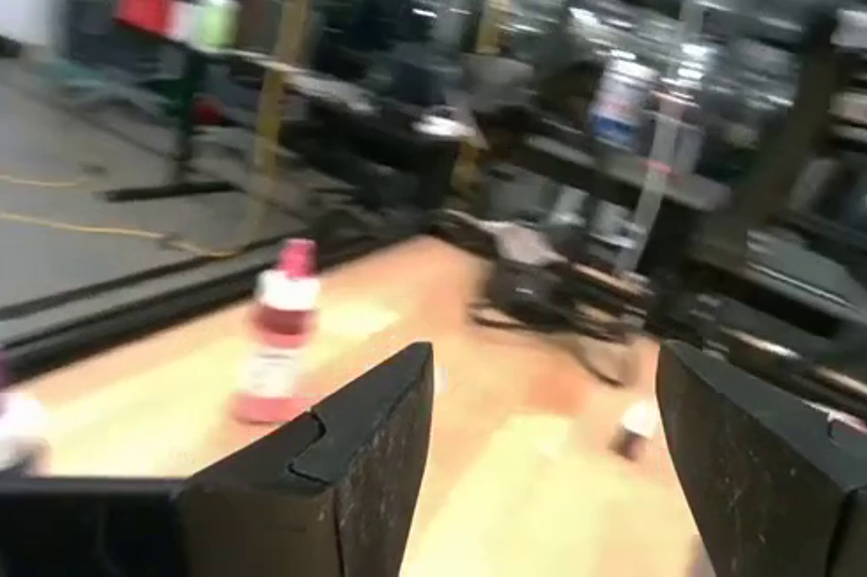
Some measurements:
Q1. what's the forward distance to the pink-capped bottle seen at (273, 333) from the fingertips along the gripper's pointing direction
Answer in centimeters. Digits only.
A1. 20.9

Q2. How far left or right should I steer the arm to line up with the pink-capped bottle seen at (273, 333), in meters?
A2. left: 0.135

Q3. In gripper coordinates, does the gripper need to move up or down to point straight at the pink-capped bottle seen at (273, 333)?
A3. down

